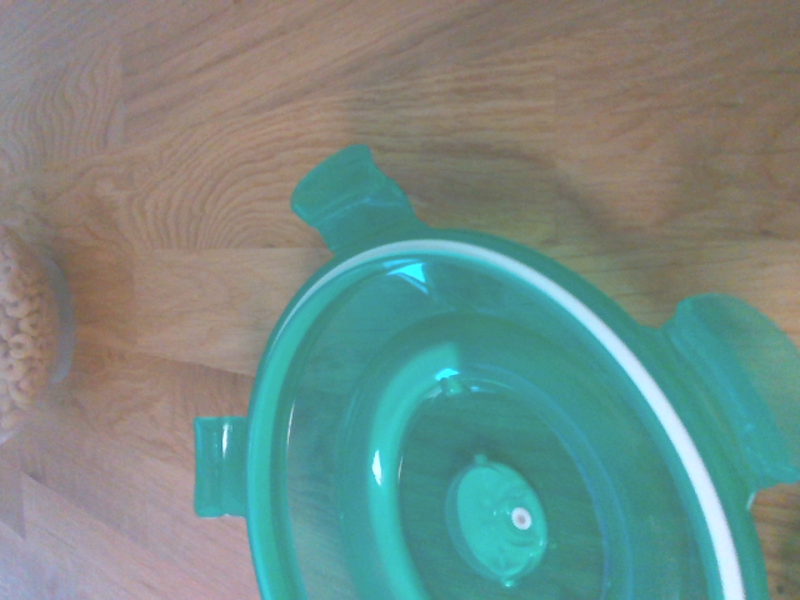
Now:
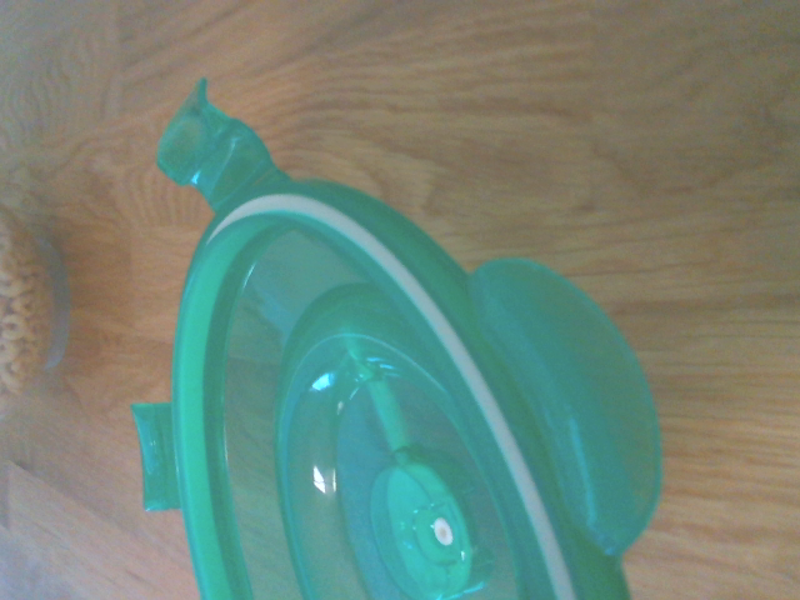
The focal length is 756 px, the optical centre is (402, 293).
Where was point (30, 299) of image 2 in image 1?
[36, 318]
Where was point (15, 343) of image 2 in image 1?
[23, 361]
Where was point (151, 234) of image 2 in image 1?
[155, 257]
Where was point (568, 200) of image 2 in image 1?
[536, 235]
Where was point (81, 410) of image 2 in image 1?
[88, 423]
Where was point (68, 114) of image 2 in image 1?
[71, 141]
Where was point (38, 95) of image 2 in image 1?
[41, 122]
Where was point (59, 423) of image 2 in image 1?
[65, 435]
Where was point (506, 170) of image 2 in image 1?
[482, 207]
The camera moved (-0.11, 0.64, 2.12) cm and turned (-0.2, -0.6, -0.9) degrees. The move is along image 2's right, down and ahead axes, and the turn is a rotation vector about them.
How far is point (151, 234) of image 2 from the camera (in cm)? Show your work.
Same point in image 1: (155, 257)
Lens distortion: small
Without the rotation = (155, 257) rotated by (0.2, 0.6, 0.9) degrees = (164, 251)
Disparity in y = 251 - 234 = 17 px
Pixels from centre = 251 - 293 = -42 px
Depth = (focal length * move down - pixels from centre * move ahead) / disparity = (756 * 0.64 - (-42) * 2.12) / 17 = (483.84 - (-89.04)) / 17 = 572.88 / 17 = 33.7 cm
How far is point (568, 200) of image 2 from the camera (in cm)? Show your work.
Same point in image 1: (536, 235)
Lens distortion: small
Without the rotation = (536, 235) rotated by (0.2, 0.6, 0.9) degrees = (545, 234)
Disparity in y = 234 - 200 = 34 px
Pixels from centre = 234 - 293 = -59 px
Depth = (focal length * move down - pixels from centre * move ahead) / disparity = (756 * 0.64 - (-59) * 2.12) / 34 = (483.84 - (-125.08)) / 34 = 608.92 / 34 = 17.9 cm
